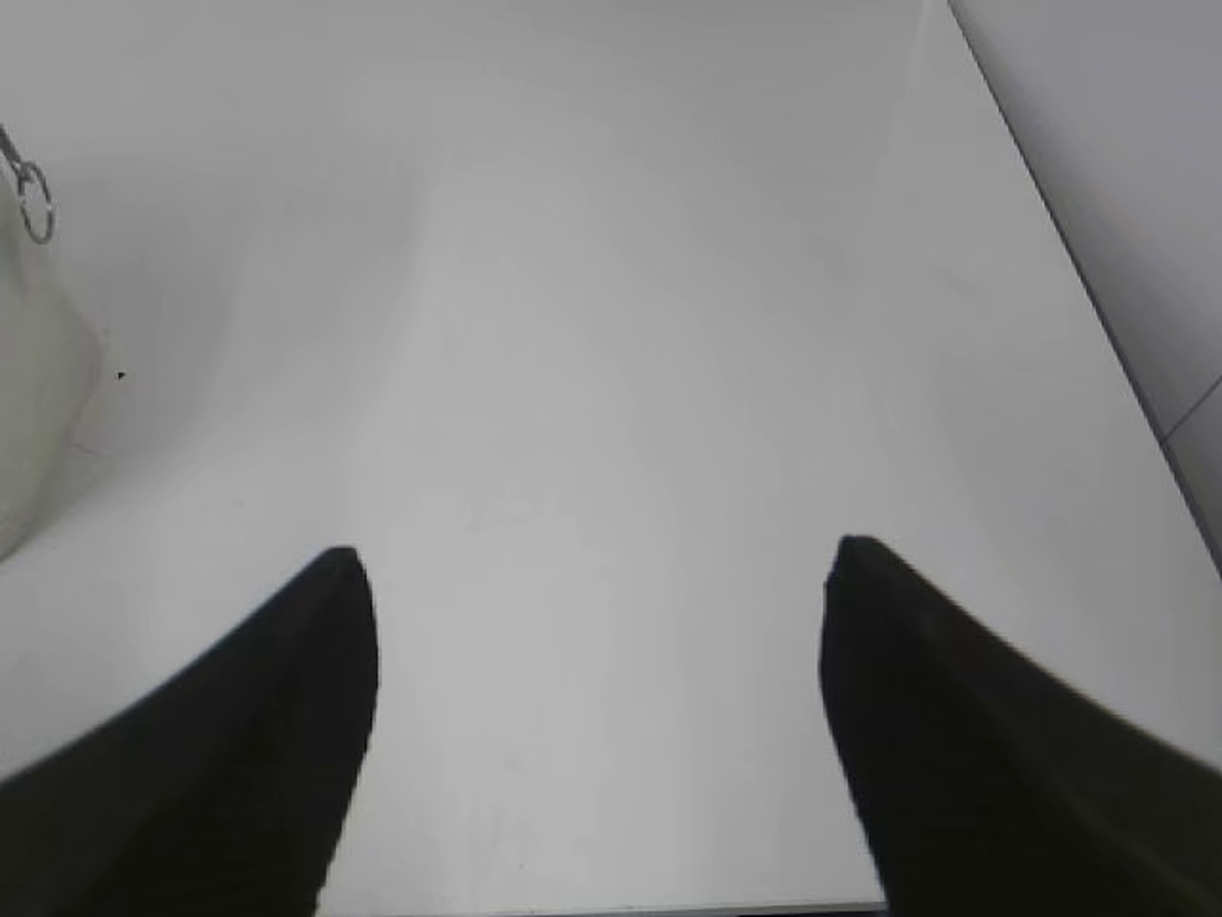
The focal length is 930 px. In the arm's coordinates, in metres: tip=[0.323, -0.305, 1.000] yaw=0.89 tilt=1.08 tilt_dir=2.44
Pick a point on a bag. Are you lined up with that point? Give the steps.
Bag: pixel (35, 409)
Spot straight below the gripper: below the image
Offset right in the image ≈ -0.215 m
Offset up in the image ≈ 0.186 m
Image right, in the arm's axes = (cos(yaw), sin(yaw)) = (cos(0.89), sin(0.89)) = (0.629, 0.777)
Image up, in the arm's axes = (-sin(yaw), cos(yaw)) = (-0.777, 0.629)
Move = offset right * image right + offset up * image up = -0.215 * (0.629, 0.777) + 0.186 * (-0.777, 0.629) = (-0.280, -0.050) m
Goal = tip + move = (0.323, -0.305) + (-0.280, -0.050) = (0.043, -0.355) m
Distance to move = sqrt((-0.280)^2 + (-0.050)^2) = 0.284 m
Lined up (within 0.02 m)? 0.284 >= 0.02, so no
